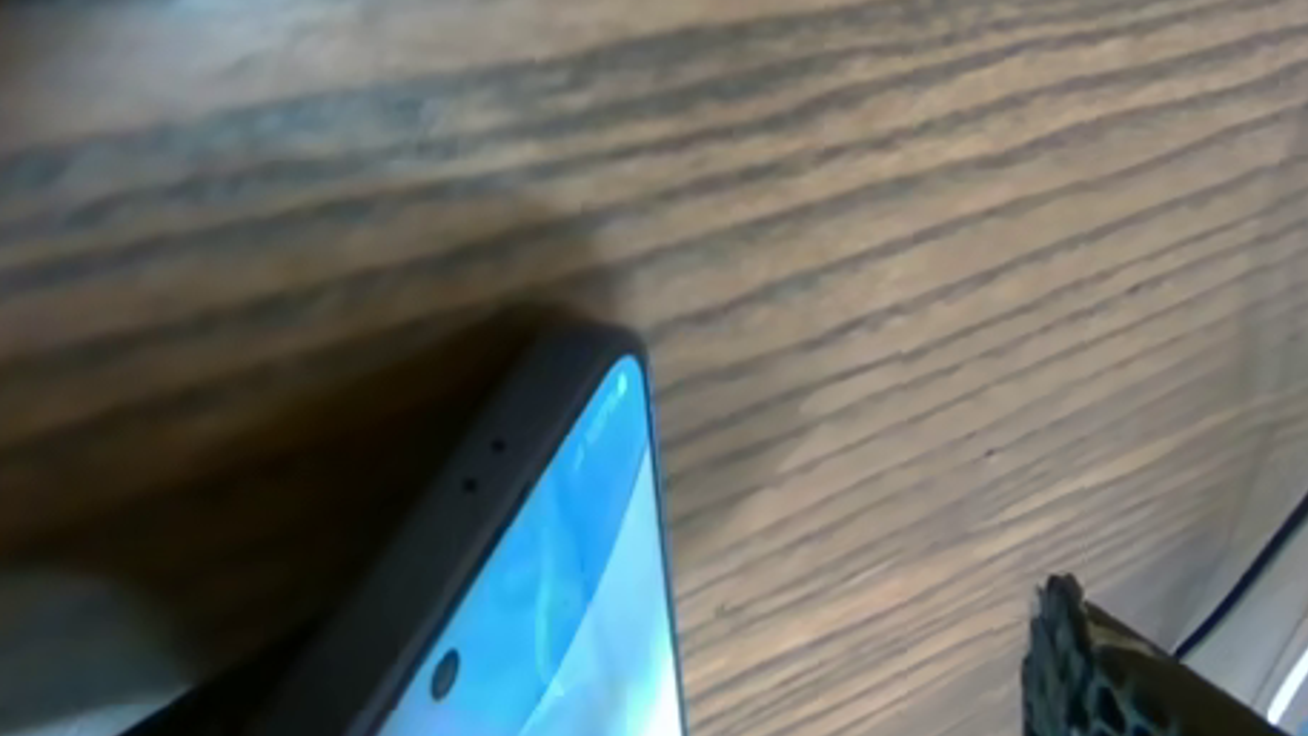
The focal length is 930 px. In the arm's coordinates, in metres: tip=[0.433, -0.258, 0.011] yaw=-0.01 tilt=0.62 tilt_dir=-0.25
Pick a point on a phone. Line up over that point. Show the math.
Phone: pixel (510, 725)
Spot straight below the gripper: (664, 581)
Offset right in the image: about -0.022 m
Offset up in the image: about 0.006 m (as if seen from straight overhead; perspective puts the point's pixel below the landing spot)
Image right, in the arm's axes = (cos(yaw), sin(yaw)) = (cos(-0.01), sin(-0.01)) = (1.000, -0.010)
Image up, in the arm's axes = (-sin(yaw), cos(yaw)) = (0.010, 1.000)
Move = offset right * image right + offset up * image up = -0.022 * (1.000, -0.010) + 0.006 * (0.010, 1.000) = (-0.022, 0.006) m
New position = tip + move = (0.433, -0.258) + (-0.022, 0.006) = (0.411, -0.252) m
Distance to move = sqrt((-0.022)^2 + 0.006^2) = 0.023 m
Lined up to begin with (within 0.02 m)? 0.023 >= 0.02, so no
